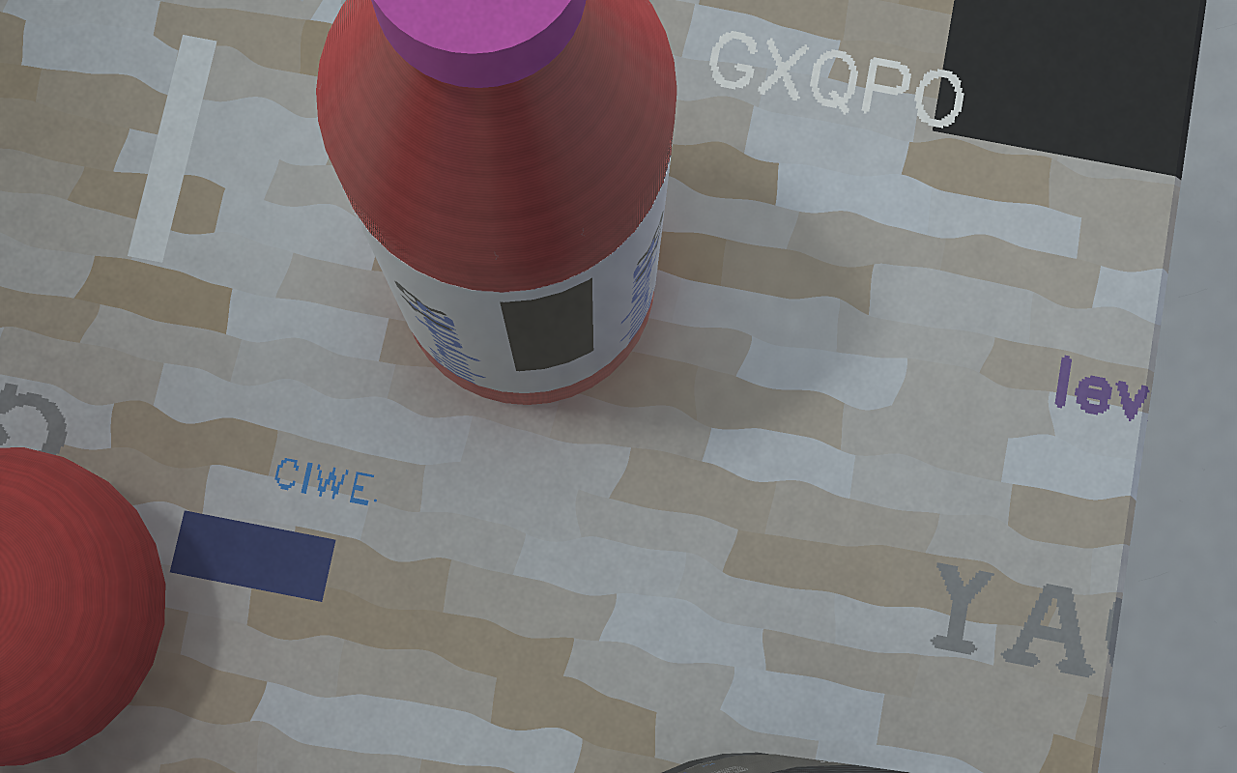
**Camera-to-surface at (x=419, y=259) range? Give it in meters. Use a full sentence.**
In this image, the depth of the surface at (x=419, y=259) is roughly 0.300 m.

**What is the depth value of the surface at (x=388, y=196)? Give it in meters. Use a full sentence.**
By my estimate, the surface at (x=388, y=196) is 0.286 m from the camera.

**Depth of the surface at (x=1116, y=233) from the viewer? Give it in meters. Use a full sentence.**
From the viewpoint of this photo, the surface at (x=1116, y=233) is 0.425 m away.

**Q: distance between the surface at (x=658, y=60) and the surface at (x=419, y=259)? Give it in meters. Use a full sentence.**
The distance from the surface at (x=658, y=60) to the surface at (x=419, y=259) is 0.050 m.

